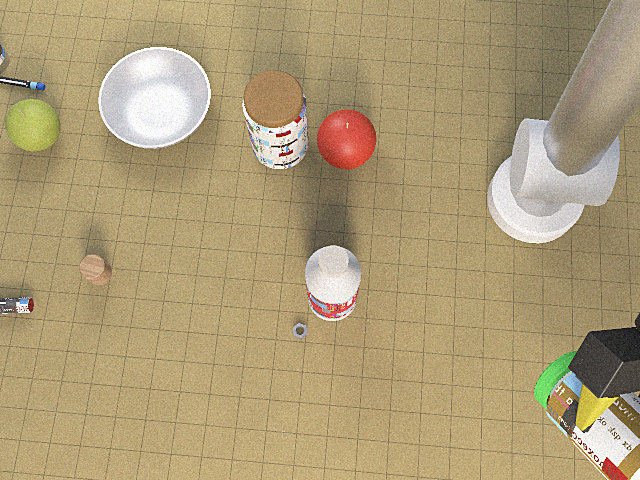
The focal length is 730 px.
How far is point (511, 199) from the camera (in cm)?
87.1
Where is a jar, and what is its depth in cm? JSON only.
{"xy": [276, 119], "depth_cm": 79.9}
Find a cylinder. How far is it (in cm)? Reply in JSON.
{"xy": [95, 269], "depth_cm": 85.1}
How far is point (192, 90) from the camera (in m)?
0.95
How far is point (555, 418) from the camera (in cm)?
58.3
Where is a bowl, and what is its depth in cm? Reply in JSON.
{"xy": [154, 97], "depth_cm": 95.0}
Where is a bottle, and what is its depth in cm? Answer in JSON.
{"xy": [332, 282], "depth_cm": 73.4}
